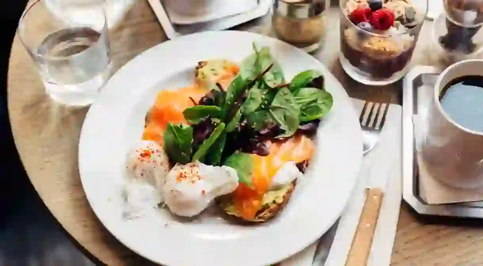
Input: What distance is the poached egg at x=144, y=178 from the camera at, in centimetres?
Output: 76
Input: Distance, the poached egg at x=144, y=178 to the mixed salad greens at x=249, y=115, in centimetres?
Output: 11
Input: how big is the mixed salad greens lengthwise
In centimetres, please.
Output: 16
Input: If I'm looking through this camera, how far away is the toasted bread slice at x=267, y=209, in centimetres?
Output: 74
